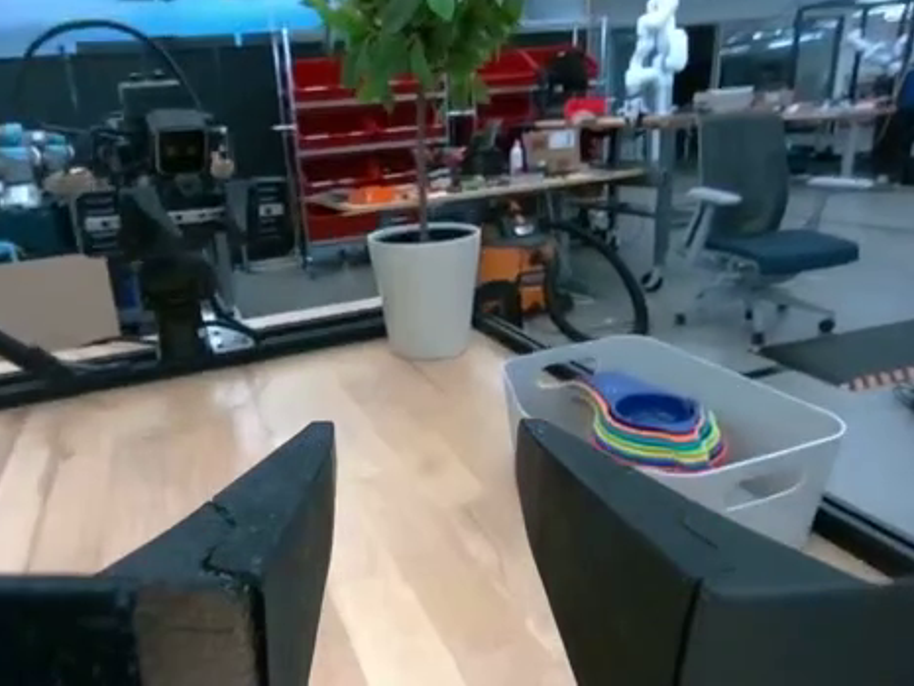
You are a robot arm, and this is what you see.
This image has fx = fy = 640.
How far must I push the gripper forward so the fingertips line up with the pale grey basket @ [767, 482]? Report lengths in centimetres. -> Approximately 21.1 cm.
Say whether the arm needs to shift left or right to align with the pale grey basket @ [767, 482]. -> Right for the pale grey basket @ [767, 482].
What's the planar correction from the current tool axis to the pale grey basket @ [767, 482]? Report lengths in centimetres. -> Go 21.7 cm to the right and 14.6 cm down.
